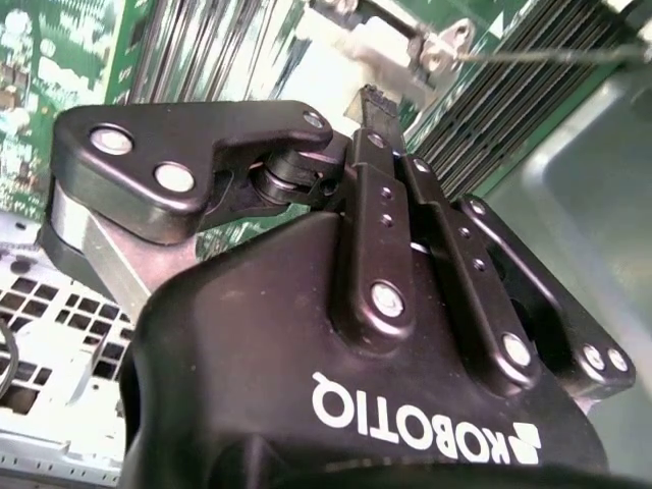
> Pixel [486, 67] and pixel [98, 302]: distance?
[1] 271 mm
[2] 144 mm
[1] 271 mm
> farther from camera: pixel [44, 189] than pixel [633, 75]?
[1] No
[2] Yes
[2] Yes
> Distance of pixel [44, 189] relative to pixel [129, 130]?
[1] 172 mm
[2] 90 mm
[1] 172 mm
> Pixel [332, 38] nearer to the lens than pixel [141, 292]?
[1] Yes
[2] No
[2] No
> is the camera less than 90 mm away from pixel [486, 67]
[1] No
[2] Yes
[1] No
> How far into the scene is pixel [98, 302], counting from the camera?
[1] 275 mm
[2] 866 mm
[3] 403 mm
[4] 590 mm
[1] 275 mm
